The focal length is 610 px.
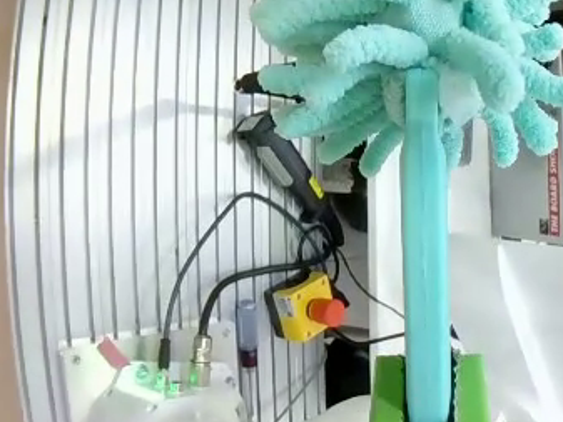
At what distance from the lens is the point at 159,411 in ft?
1.983

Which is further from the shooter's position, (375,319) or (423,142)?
(375,319)

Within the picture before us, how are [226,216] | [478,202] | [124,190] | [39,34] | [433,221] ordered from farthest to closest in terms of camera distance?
[478,202]
[226,216]
[124,190]
[39,34]
[433,221]

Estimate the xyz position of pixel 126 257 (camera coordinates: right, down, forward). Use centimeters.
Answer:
(-18.4, 5.4, 70.1)

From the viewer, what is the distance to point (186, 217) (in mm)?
757

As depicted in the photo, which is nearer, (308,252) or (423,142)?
(423,142)

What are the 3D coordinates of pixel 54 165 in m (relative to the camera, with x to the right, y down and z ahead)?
(-0.252, -0.050, 0.640)

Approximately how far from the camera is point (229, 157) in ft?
2.636

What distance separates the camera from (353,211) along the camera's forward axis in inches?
36.21

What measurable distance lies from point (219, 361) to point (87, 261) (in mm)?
217

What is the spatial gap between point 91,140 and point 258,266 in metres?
0.291

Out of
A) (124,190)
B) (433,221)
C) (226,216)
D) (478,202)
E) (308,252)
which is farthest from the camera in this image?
(478,202)

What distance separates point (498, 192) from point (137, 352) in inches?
26.31

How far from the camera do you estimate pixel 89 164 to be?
670 millimetres

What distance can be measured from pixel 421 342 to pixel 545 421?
74.3 centimetres

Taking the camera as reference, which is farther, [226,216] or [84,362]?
[226,216]

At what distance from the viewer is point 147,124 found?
722 millimetres

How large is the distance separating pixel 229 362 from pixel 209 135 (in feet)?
0.970

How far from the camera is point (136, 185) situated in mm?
710

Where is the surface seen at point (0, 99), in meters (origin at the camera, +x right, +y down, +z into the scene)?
(-0.234, -0.092, 0.463)

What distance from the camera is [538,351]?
689mm

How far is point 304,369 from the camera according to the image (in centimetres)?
88.1
